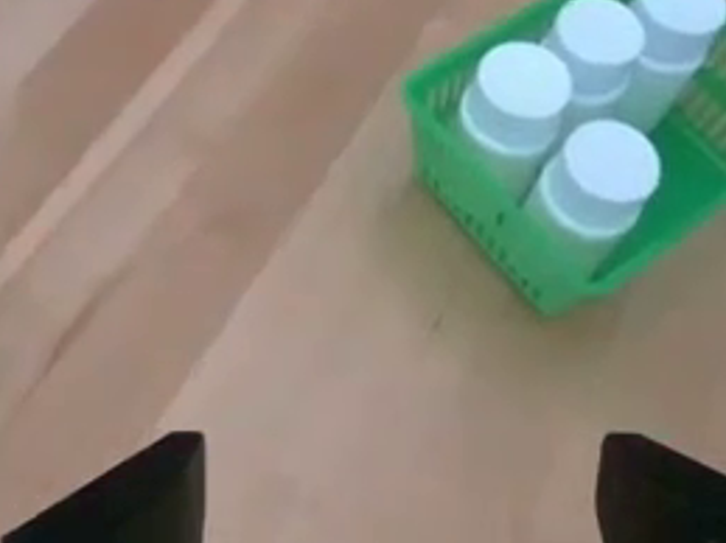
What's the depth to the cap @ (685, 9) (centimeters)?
36.2
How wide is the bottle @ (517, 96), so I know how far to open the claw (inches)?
1.5
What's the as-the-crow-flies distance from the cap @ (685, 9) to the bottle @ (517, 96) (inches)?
3.5
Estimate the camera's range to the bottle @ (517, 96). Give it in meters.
0.339
